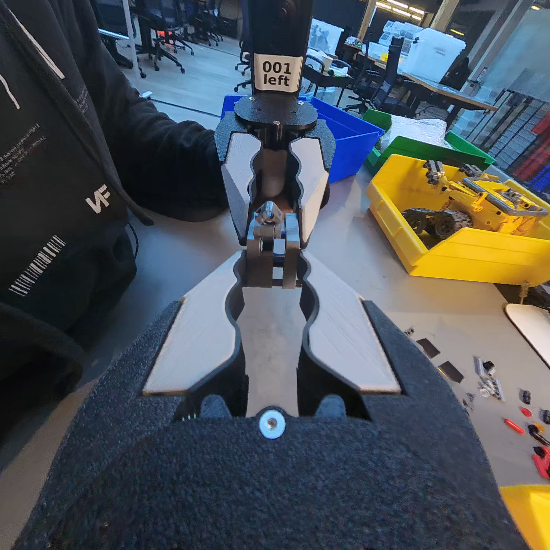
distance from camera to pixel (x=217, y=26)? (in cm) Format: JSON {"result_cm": 475.9}
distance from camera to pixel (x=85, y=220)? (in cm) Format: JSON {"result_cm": 18.4}
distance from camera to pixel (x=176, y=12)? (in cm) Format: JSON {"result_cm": 325.9}
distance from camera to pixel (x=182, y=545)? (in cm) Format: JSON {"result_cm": 3.7}
